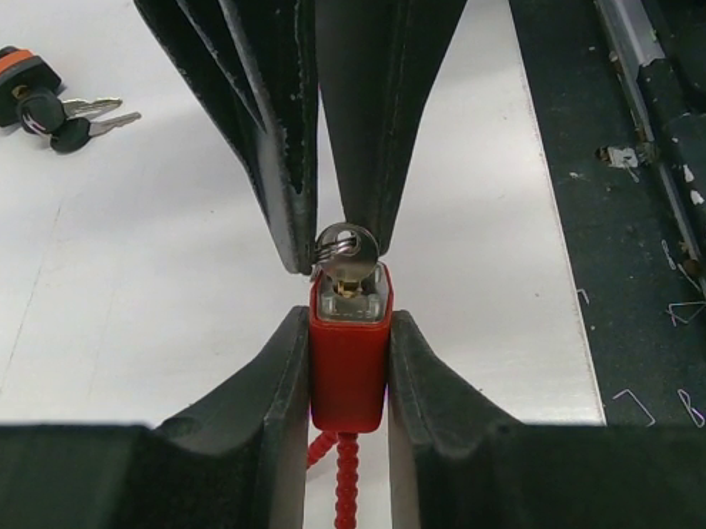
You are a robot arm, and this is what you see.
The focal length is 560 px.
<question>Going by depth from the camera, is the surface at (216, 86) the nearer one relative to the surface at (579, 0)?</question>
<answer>yes</answer>
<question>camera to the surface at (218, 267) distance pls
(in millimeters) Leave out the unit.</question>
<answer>236</answer>
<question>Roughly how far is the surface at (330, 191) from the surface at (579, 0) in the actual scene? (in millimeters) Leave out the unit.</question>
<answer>163</answer>
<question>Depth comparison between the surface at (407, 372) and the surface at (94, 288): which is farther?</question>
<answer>surface at (94, 288)</answer>
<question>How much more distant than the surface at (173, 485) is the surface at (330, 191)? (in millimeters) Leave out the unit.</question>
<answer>206</answer>
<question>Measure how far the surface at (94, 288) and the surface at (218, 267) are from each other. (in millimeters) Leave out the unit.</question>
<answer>63</answer>
